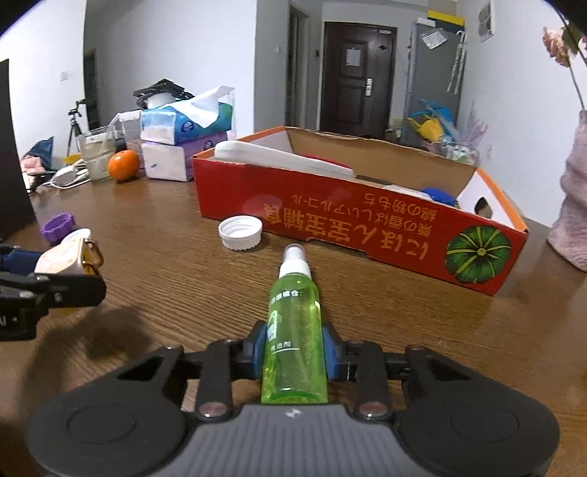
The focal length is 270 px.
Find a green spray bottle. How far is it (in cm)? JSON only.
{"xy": [294, 371], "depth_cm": 10.4}
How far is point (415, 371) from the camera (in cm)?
7.3
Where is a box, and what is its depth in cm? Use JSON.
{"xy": [166, 161], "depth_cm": 38.1}
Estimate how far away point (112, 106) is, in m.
2.753
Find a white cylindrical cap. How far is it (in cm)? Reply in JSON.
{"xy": [239, 232], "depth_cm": 25.1}
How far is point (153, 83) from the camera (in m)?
2.402
